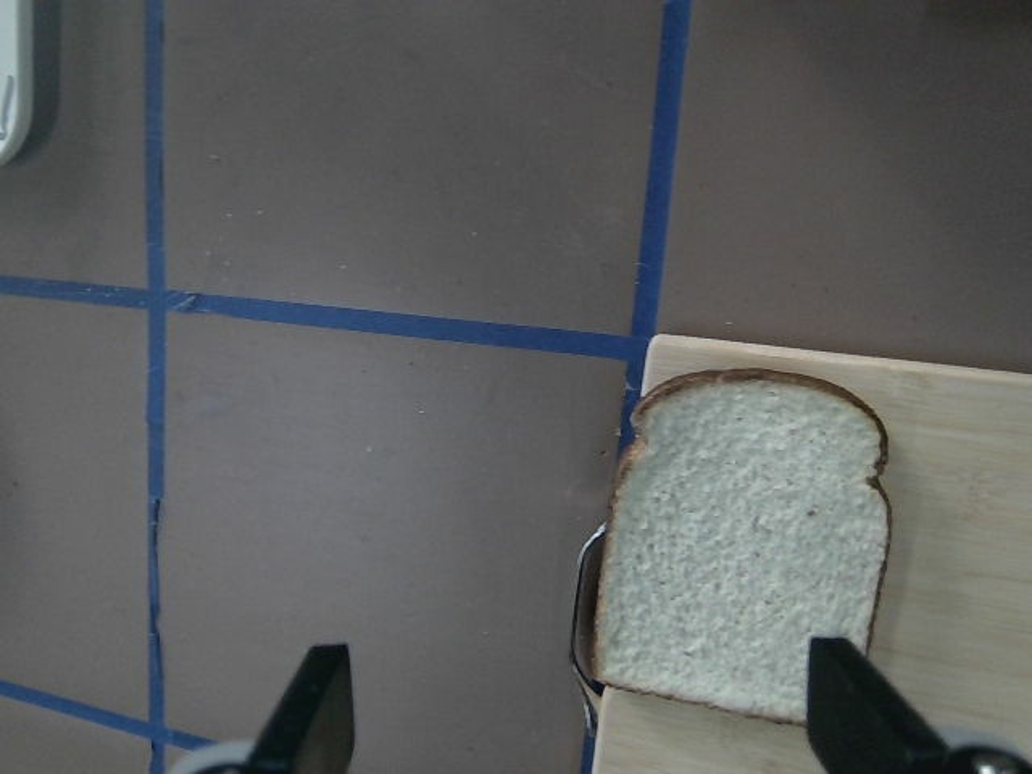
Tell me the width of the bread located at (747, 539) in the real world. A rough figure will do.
around 10 cm

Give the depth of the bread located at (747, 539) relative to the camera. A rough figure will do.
around 28 cm

